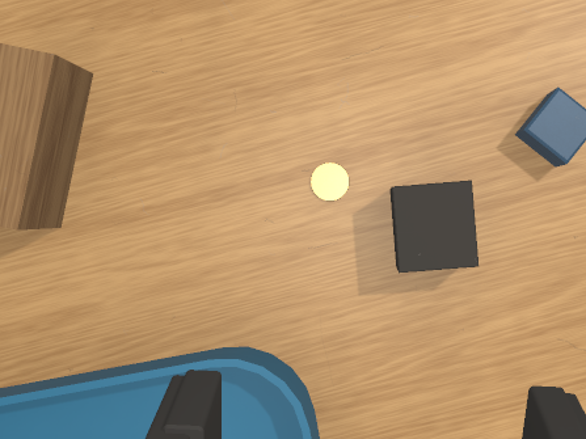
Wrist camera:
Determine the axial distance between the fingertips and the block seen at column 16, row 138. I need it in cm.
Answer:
The block seen at column 16, row 138 is 18.1 centimetres ahead.
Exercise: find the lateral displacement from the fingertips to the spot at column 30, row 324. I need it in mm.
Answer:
For the spot at column 30, row 324: 162 millimetres left.
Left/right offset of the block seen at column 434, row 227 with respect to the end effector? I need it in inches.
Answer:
It's 1.2 inches right.
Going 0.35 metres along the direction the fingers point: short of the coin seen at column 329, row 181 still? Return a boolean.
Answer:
false
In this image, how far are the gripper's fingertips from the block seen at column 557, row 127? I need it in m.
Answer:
0.218 metres away.
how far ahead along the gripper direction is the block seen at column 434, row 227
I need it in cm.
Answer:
17.0 centimetres or so.
